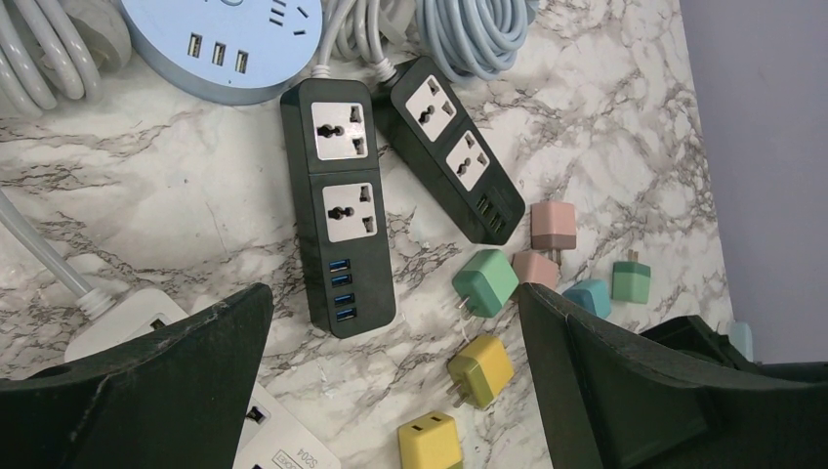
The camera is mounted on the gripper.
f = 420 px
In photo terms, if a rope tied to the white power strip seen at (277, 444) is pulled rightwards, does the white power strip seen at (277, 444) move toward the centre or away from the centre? toward the centre
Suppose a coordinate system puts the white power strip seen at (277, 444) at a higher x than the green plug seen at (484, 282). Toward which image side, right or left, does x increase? left
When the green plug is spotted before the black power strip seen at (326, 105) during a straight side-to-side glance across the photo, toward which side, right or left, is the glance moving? left
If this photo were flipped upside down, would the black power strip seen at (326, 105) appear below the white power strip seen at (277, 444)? yes
